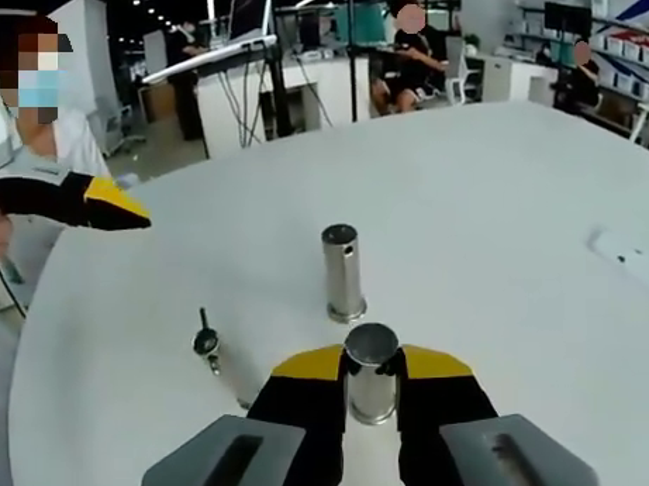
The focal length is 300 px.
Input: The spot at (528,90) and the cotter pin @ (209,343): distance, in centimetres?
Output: about 373 cm
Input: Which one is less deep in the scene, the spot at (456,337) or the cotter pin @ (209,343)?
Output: the cotter pin @ (209,343)
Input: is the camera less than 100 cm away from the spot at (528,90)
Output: no
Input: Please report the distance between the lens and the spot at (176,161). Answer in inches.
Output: about 101 in
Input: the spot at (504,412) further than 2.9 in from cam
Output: yes
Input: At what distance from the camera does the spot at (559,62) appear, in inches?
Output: about 86 in
